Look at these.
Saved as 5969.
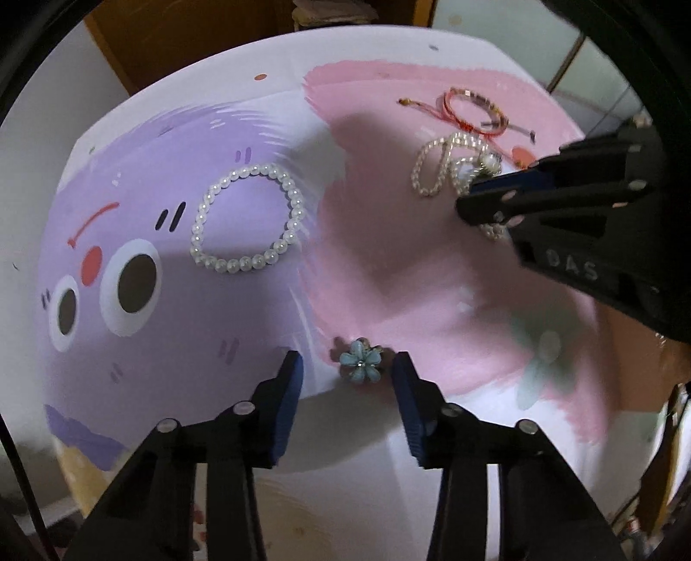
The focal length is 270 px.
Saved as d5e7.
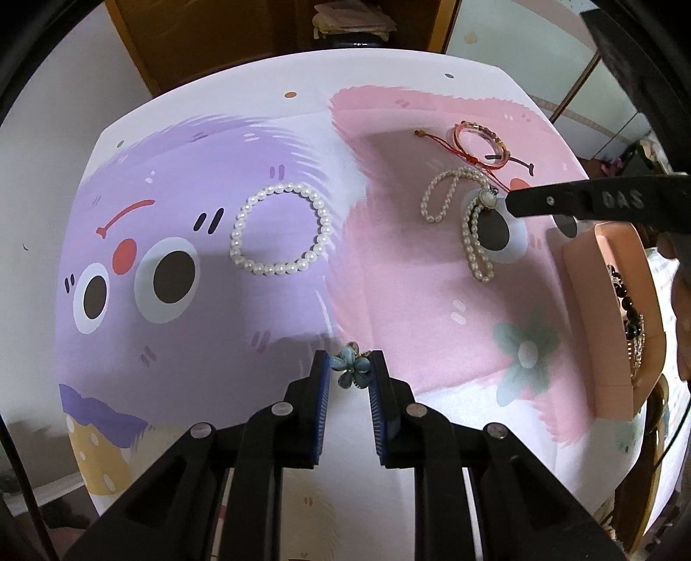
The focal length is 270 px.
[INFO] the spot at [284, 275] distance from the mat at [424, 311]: 9.4 centimetres.
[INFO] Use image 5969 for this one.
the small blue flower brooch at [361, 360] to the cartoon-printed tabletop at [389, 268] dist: 5.1 centimetres.
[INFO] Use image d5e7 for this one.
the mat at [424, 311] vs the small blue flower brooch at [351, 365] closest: The small blue flower brooch.
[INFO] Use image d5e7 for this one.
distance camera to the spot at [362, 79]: 22.9 centimetres.
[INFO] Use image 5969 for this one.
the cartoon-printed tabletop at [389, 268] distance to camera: 14.0 centimetres.
